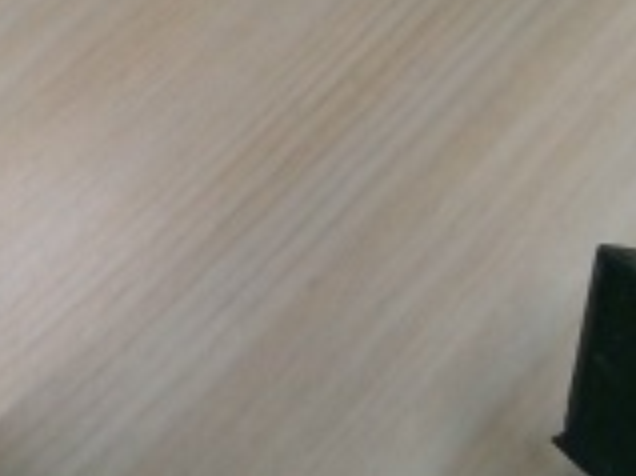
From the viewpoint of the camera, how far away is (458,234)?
128mm

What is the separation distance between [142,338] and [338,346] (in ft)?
0.09

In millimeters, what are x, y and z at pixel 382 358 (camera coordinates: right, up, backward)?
(8, -16, -119)

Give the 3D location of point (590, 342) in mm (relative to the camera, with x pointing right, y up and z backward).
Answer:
(27, -11, -96)

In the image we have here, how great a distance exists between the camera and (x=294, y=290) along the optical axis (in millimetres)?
122

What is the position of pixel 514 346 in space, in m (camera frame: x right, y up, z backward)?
(0.024, -0.014, -0.121)

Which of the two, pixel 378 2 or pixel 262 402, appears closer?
pixel 262 402

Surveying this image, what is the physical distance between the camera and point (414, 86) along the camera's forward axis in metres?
0.14

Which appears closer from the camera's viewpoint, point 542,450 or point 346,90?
point 542,450

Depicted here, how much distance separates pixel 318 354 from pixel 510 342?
0.03 meters

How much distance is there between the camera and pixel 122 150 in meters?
0.13

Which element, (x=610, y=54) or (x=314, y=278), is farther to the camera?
(x=610, y=54)

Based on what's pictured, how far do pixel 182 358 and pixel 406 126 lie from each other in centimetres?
4.9

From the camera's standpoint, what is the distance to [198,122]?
13.4 centimetres

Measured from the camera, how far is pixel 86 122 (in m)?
0.13

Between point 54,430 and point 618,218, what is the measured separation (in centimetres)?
8.2

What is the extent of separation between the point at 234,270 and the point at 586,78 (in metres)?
0.06

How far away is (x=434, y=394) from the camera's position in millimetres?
117

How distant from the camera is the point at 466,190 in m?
0.13

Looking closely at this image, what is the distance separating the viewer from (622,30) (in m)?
0.15
